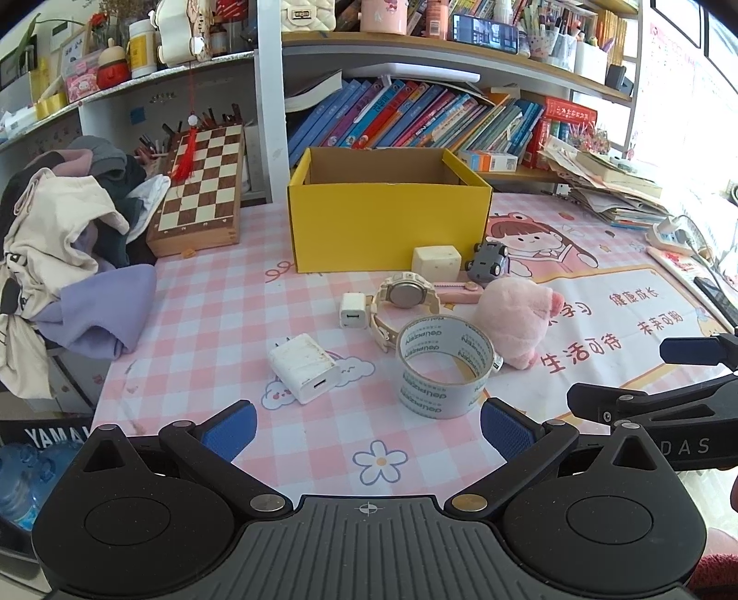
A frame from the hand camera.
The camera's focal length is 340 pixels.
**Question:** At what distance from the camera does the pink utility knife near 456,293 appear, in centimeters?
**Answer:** 38.4 cm

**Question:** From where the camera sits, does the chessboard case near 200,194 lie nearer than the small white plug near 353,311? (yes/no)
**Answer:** No

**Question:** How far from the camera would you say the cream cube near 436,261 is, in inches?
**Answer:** 15.5 in

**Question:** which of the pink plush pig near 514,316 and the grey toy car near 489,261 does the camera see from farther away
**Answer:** The grey toy car

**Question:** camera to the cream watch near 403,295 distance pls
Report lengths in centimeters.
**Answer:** 36.4 cm

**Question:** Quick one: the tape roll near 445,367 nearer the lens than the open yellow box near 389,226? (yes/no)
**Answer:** Yes

